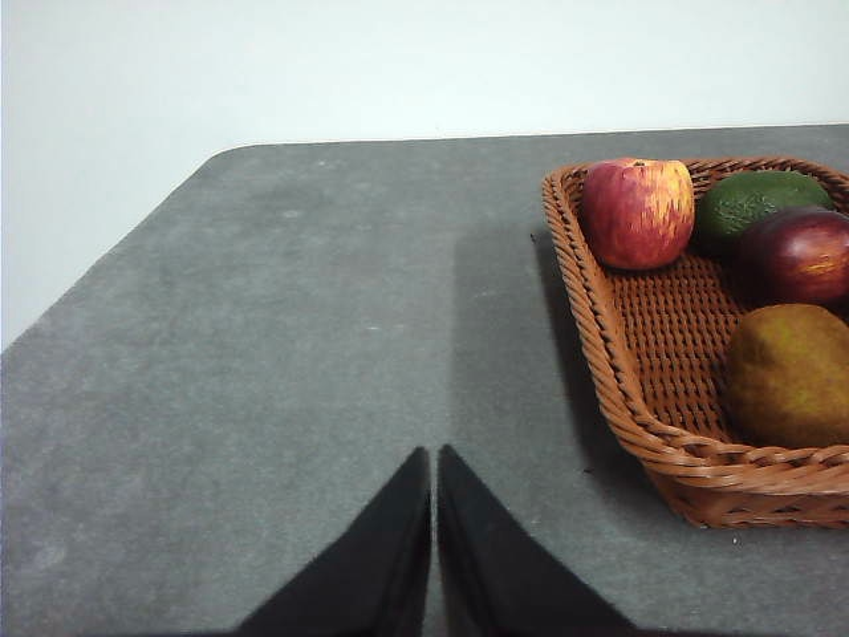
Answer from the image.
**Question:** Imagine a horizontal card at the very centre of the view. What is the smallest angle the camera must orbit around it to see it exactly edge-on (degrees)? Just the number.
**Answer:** 33

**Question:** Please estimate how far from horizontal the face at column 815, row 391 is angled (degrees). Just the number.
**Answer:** 39

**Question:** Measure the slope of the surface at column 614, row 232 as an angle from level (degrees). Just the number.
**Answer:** 90

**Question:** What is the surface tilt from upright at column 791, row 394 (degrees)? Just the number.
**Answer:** 34

